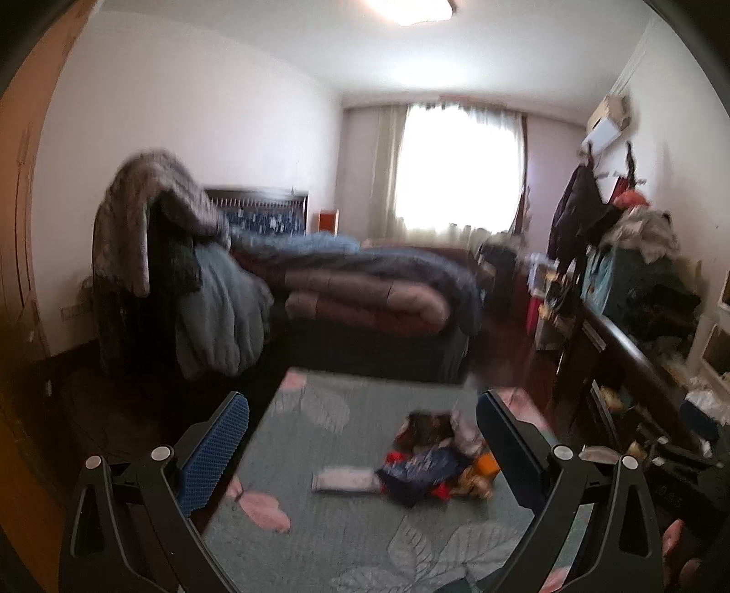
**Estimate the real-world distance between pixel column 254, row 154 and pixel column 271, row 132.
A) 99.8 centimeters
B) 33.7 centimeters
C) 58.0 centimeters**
B

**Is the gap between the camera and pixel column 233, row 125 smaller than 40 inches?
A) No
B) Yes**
A

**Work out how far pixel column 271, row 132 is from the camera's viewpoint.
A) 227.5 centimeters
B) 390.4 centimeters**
A

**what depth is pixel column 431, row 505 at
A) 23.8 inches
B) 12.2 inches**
B

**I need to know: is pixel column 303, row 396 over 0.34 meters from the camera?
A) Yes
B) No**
A

